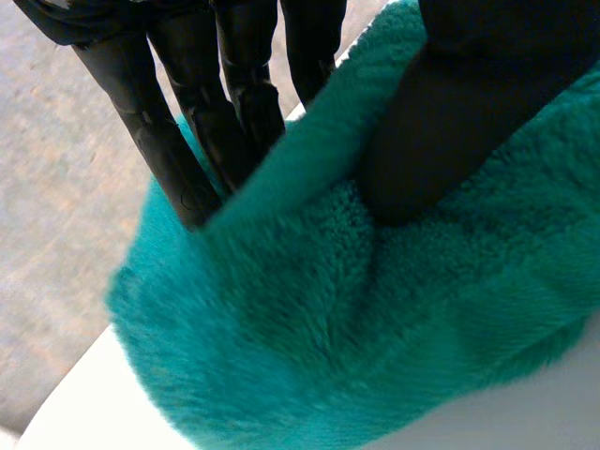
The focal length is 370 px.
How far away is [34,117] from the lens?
42.7 cm

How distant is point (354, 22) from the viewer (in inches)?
23.63

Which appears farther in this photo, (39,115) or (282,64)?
(282,64)

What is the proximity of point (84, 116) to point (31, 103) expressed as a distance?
0.054 meters

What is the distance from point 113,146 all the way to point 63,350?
269 mm

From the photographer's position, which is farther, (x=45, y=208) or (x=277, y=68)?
(x=277, y=68)

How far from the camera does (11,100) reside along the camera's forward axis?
416 millimetres

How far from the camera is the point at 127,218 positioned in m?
0.484

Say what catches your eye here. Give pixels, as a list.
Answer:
- towel [328, 356]

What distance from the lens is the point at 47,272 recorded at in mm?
450

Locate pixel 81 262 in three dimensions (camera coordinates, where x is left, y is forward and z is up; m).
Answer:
(0.280, 0.466, -0.044)

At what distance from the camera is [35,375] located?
45.7 cm

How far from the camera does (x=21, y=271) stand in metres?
0.439

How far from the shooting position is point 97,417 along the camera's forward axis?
0.960 ft

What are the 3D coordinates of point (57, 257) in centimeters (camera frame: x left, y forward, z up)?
(30.2, 45.4, -3.6)

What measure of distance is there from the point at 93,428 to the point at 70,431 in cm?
5.9

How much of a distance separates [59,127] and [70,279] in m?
0.189
